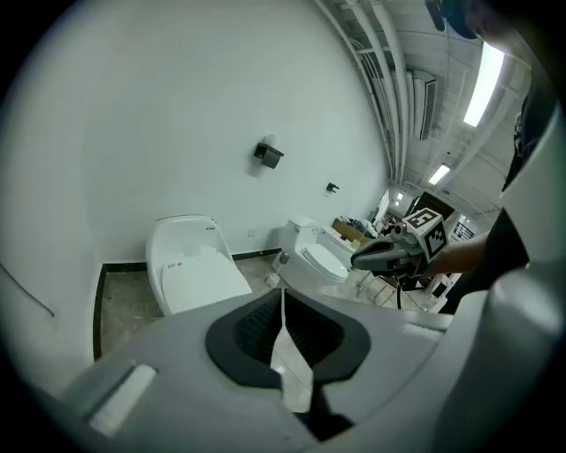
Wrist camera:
camera depth of the surface at [398, 254]: 20.5 centimetres
range delta the small black wall fitting @ [268, 154] minus the surface at [173, 233]: 32.4 centimetres
depth to the surface at [304, 188]: 144.9 centimetres
sensor-to-surface at [386, 280] distance: 140.8 centimetres
